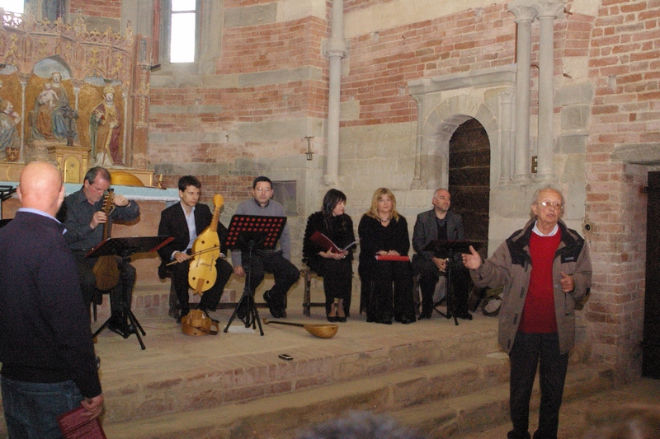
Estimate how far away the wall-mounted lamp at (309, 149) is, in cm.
1043.0
